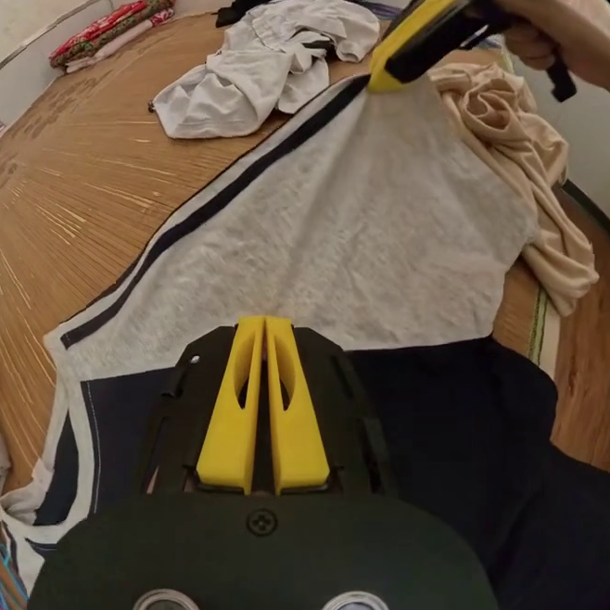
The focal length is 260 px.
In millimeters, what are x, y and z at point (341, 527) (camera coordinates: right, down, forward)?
(10, 47, 43)

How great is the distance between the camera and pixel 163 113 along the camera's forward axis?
0.307 m

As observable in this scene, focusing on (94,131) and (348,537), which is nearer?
(348,537)

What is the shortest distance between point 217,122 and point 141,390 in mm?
302

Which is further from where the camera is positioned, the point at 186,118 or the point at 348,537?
the point at 186,118

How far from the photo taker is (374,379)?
16.5 centimetres

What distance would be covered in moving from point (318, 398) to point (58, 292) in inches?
12.54

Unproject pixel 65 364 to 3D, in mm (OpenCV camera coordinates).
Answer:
(-207, 50, 161)

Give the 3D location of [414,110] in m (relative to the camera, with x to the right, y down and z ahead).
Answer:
(0.129, -0.216, 0.234)

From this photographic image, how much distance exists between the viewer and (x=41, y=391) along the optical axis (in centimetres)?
17.4

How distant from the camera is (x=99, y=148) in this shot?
306 millimetres

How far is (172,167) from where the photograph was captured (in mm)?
262

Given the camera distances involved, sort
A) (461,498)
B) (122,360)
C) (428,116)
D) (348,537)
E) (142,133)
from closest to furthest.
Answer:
1. (348,537)
2. (461,498)
3. (122,360)
4. (428,116)
5. (142,133)

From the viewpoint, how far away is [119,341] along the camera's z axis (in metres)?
0.176

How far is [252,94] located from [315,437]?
13.46 inches

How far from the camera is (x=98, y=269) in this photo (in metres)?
0.219

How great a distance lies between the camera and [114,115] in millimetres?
346

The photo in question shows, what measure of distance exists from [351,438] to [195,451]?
0.045 m

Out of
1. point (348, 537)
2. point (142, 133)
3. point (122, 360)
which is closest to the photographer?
point (348, 537)

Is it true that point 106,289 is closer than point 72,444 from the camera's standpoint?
No

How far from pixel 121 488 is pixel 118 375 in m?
0.094

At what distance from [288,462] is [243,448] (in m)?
0.013

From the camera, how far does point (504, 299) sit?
0.184m
